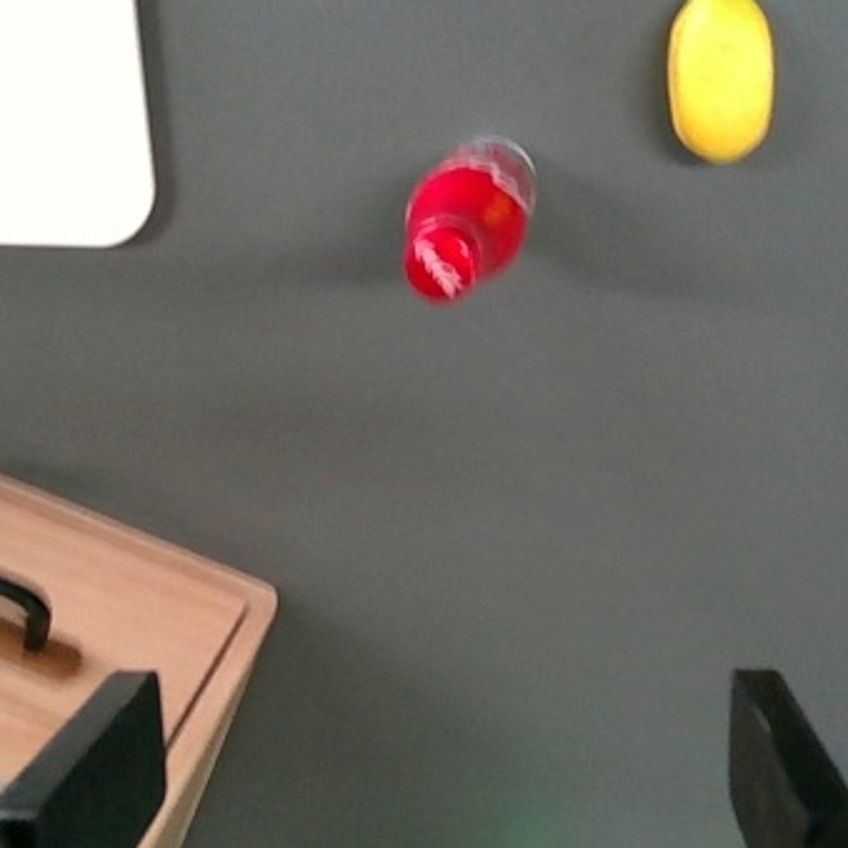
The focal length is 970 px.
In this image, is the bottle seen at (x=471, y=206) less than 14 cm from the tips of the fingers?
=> No
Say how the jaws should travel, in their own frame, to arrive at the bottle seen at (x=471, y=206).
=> Left: 0.2 cm, up: 8.3 cm and forward: 25.2 cm
